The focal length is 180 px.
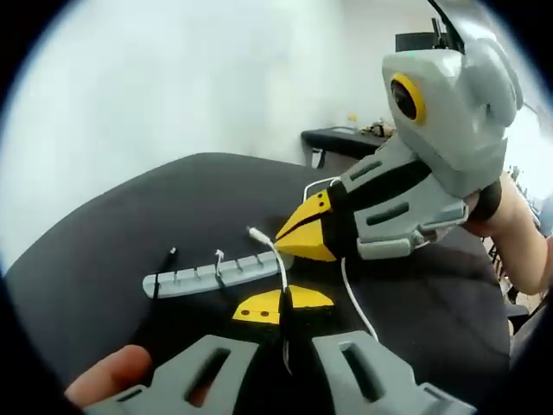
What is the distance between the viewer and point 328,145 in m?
1.077

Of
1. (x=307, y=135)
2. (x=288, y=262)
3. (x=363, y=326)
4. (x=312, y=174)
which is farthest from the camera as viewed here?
(x=307, y=135)

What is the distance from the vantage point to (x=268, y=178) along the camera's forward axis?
1.042 ft

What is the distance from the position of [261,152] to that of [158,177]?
1.630ft

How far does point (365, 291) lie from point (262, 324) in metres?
0.092

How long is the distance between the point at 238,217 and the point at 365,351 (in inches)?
7.35

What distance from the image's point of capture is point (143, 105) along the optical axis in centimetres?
27.6

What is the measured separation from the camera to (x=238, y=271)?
0.130m

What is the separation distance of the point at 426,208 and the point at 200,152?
1.781 ft

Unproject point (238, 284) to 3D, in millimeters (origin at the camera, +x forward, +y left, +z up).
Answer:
(128, 33, -58)

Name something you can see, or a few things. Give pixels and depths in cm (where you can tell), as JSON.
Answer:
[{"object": "rack", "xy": [211, 273], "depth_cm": 12.3}, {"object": "white wire", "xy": [275, 254]}]

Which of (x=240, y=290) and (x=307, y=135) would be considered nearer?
(x=240, y=290)

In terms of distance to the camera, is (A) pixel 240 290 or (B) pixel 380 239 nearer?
(B) pixel 380 239

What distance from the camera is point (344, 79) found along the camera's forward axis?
4.414 feet

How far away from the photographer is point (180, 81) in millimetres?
327

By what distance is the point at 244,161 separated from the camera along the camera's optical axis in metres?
0.410

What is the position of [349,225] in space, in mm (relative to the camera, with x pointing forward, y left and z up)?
(107, -42, -10)

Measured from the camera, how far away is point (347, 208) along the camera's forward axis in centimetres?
11.7
